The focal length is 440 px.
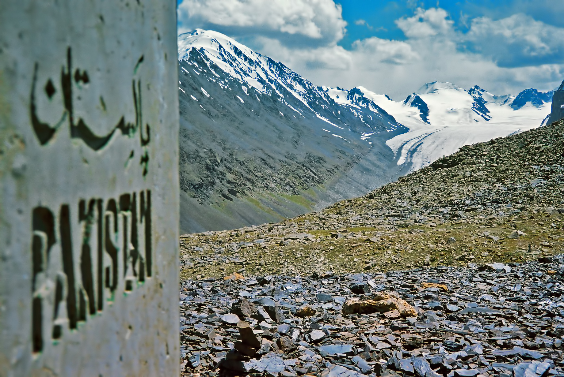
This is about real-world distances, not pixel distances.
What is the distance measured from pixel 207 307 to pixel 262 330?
226 centimetres

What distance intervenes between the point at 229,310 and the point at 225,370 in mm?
2408

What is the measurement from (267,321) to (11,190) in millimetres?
5050

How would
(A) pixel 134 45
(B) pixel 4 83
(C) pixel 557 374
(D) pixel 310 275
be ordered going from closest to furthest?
1. (B) pixel 4 83
2. (A) pixel 134 45
3. (C) pixel 557 374
4. (D) pixel 310 275

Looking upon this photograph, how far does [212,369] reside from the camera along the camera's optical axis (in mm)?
4512

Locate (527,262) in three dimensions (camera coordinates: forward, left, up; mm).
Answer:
(10984, -6151, -1858)

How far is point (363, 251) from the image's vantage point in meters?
12.8

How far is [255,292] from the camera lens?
8797 millimetres

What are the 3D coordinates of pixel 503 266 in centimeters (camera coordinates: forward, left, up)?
(1043, -529, -187)

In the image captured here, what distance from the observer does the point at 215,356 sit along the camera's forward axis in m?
4.88

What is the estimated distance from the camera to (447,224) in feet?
53.2

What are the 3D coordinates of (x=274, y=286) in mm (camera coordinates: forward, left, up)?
(9438, 169, -2112)

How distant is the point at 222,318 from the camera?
616cm

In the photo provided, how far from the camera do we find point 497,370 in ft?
13.6

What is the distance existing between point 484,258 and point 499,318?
6138 mm

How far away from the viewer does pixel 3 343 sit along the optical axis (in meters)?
1.22

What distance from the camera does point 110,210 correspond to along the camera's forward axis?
153 centimetres

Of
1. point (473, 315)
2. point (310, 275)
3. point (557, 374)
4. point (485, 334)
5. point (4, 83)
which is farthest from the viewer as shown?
point (310, 275)

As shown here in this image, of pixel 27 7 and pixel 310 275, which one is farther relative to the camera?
pixel 310 275

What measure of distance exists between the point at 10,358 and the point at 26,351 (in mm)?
47

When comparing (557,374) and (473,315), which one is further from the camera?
(473,315)

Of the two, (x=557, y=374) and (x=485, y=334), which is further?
(x=485, y=334)

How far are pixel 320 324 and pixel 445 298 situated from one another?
9.05 feet
